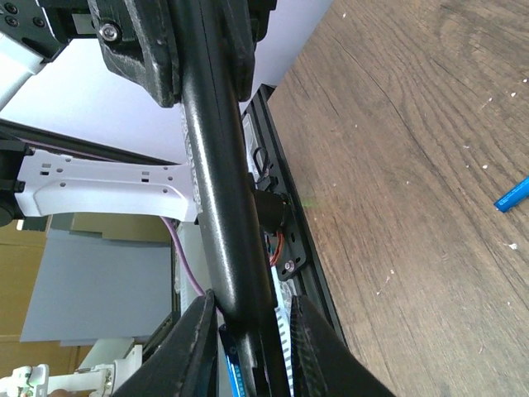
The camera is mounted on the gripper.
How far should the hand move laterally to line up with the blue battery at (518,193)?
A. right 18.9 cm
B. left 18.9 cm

A

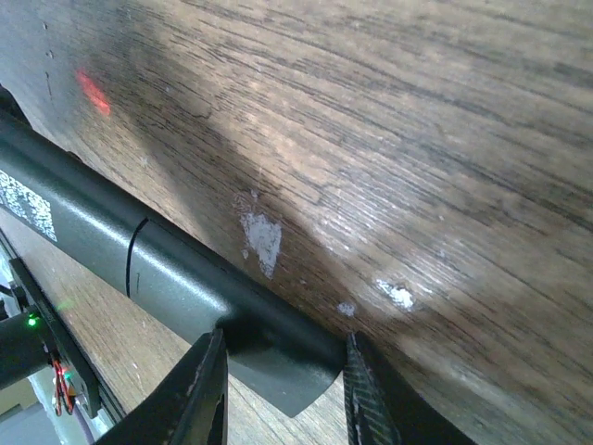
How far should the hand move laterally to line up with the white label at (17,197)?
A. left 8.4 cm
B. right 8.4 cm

A

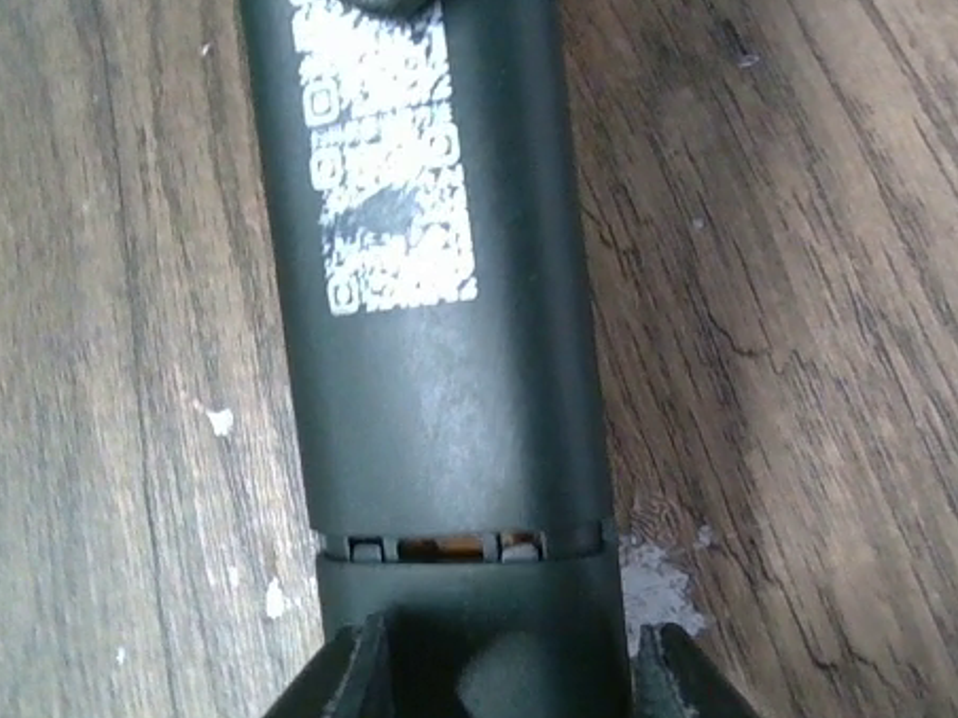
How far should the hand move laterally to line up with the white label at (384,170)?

Left 1.9 cm.

